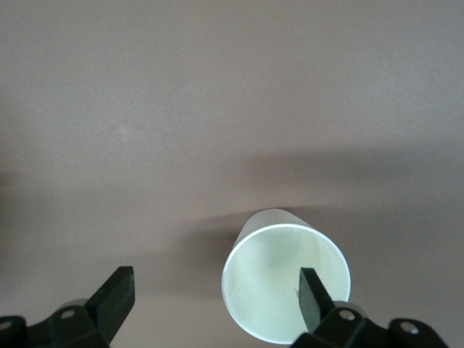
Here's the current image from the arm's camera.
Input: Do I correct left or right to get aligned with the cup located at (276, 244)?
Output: That's right.
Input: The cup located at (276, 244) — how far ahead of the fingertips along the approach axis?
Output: Roughly 84 millimeters ahead of the tips.
